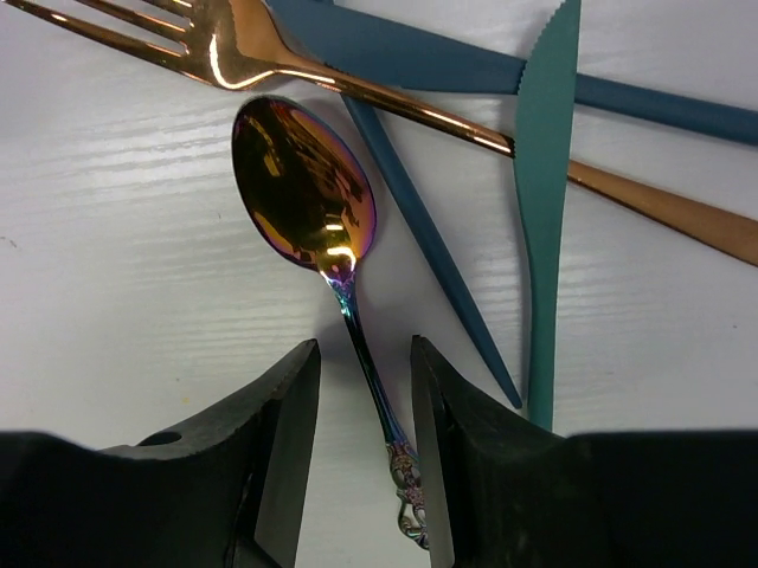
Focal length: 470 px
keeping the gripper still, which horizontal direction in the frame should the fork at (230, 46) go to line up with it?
right
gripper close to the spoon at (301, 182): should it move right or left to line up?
left
